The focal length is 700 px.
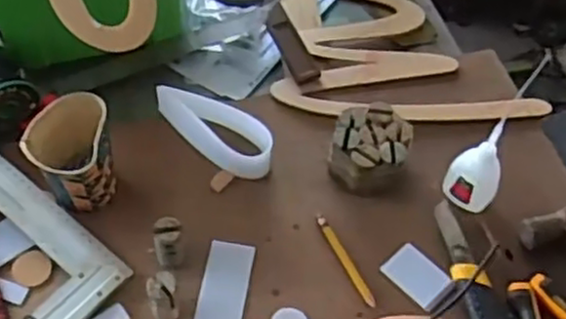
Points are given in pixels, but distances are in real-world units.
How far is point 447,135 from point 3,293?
44.5cm

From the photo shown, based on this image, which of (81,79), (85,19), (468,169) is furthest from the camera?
(81,79)

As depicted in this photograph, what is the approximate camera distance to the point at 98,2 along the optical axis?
59.0 centimetres

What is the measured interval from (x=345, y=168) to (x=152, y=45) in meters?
0.267

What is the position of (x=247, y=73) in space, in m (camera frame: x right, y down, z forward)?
(-0.039, -0.094, 0.765)

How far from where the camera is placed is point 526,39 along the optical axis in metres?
1.655

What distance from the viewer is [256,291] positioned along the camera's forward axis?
2.006 ft

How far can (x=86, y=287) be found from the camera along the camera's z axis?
1.939ft

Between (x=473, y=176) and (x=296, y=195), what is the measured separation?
16.1 cm

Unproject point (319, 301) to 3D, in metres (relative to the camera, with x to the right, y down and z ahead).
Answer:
(0.031, 0.122, 0.609)

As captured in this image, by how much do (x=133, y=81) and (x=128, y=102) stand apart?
0.96 inches

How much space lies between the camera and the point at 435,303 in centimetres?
61.0

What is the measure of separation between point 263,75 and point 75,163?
25.3cm

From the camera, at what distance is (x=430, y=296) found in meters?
0.613

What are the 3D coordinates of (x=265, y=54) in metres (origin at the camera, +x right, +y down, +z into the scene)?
(-0.019, -0.117, 0.775)

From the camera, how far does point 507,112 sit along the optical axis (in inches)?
28.01

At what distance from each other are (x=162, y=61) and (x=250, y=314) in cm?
30.6

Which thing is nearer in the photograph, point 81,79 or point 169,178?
point 169,178

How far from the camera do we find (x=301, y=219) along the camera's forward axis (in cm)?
65.2

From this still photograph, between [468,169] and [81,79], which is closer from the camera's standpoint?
[468,169]

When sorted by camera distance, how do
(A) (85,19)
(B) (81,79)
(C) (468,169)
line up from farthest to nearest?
1. (B) (81,79)
2. (C) (468,169)
3. (A) (85,19)

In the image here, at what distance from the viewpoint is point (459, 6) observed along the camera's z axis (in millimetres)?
1606

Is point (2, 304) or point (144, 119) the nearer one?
point (2, 304)
